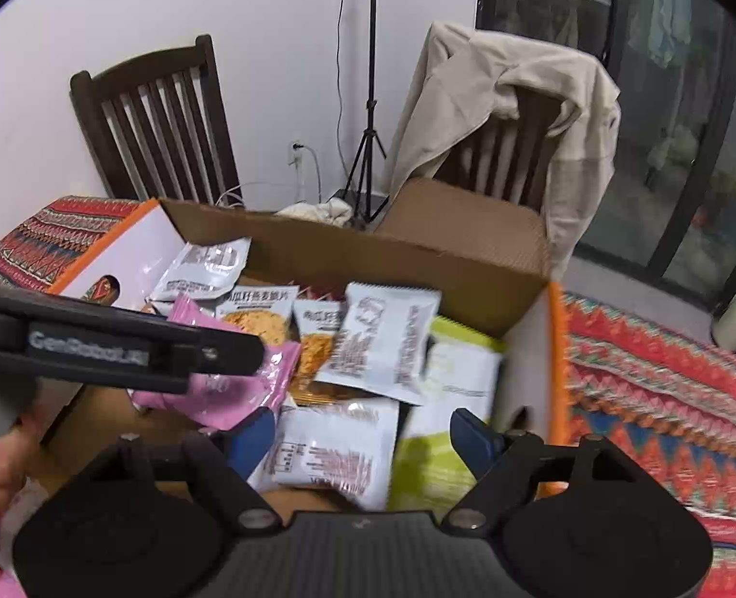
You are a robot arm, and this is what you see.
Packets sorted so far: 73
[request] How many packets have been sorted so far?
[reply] 73 packets have been sorted so far.
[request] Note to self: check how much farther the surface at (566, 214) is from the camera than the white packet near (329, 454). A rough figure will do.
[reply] I'd say 639 mm.
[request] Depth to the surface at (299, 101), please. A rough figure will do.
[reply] It's 1149 mm away.
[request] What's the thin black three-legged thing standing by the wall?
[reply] A tripod stand
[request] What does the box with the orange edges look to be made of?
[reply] It looks like cardboard.
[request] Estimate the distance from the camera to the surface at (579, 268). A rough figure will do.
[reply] 1521 mm or so.
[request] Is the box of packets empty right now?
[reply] No, there are several packets in it.
